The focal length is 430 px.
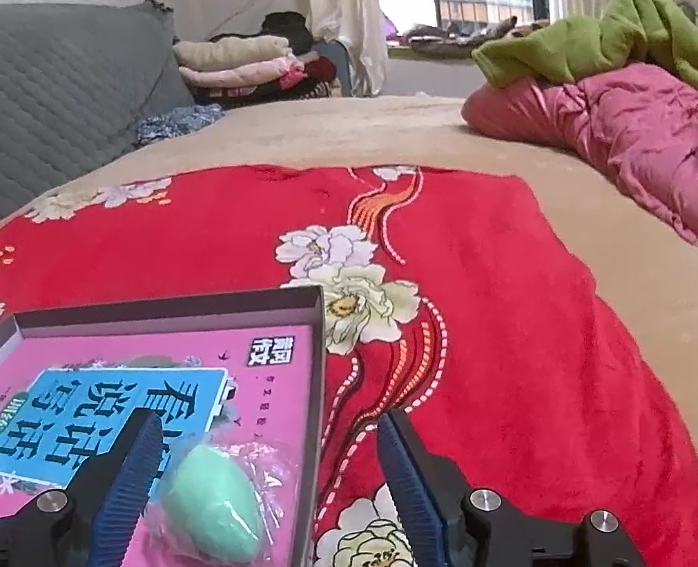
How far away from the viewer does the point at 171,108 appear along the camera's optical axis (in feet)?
4.952

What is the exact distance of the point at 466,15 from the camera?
9.660 feet

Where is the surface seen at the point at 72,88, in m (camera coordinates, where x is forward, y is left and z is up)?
(0.943, 0.761, 0.582)

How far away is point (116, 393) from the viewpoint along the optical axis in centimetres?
25.4

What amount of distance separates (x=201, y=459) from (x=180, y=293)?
0.246 meters

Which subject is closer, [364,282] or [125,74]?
[364,282]

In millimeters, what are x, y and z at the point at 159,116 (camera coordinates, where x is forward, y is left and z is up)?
(1347, 657, 617)

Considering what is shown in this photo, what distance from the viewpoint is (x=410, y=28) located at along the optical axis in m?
2.733

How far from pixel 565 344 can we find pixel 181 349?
285 millimetres

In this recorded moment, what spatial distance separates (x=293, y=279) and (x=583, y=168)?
0.647 m

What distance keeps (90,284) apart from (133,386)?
19.9 centimetres

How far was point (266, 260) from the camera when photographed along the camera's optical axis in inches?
16.53

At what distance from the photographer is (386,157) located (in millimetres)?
761

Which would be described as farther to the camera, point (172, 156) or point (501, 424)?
point (172, 156)

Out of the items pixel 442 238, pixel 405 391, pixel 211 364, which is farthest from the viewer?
pixel 442 238

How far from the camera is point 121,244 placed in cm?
47.0

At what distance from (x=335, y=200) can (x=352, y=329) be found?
0.253m

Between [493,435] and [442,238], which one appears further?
[442,238]

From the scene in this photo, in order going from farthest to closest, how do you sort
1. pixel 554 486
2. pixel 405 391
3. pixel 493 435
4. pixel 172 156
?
pixel 172 156 → pixel 405 391 → pixel 493 435 → pixel 554 486

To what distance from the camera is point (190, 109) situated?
57.64 inches

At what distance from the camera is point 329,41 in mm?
2298

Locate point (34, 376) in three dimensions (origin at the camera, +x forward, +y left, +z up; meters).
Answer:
(0.274, 0.255, -0.075)

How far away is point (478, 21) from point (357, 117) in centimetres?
268.0
